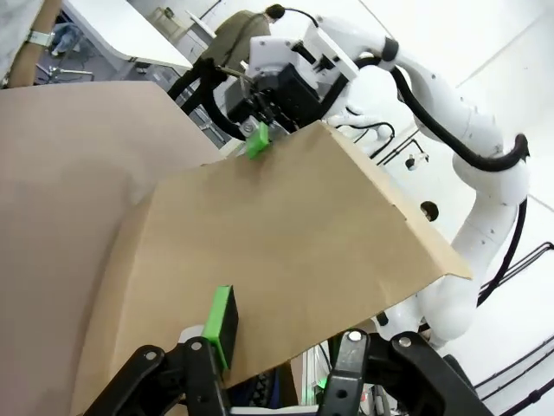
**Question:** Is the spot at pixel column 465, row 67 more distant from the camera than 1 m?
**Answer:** yes

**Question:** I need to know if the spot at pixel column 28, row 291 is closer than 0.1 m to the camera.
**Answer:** no

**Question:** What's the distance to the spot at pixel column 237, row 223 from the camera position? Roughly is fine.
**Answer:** 0.22 m

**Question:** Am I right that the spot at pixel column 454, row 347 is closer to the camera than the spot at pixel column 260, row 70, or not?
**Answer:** no

